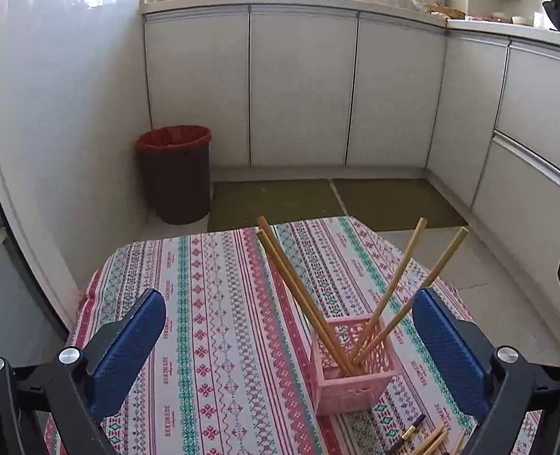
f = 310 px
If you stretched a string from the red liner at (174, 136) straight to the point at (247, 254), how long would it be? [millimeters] 736 millimetres
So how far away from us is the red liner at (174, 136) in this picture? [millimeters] 1050 millimetres
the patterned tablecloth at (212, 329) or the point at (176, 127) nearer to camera the patterned tablecloth at (212, 329)
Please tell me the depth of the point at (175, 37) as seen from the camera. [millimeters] 900 millimetres
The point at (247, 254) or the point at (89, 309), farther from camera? the point at (247, 254)
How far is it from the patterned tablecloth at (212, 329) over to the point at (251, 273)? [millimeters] 118 millimetres
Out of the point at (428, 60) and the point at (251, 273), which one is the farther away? the point at (428, 60)
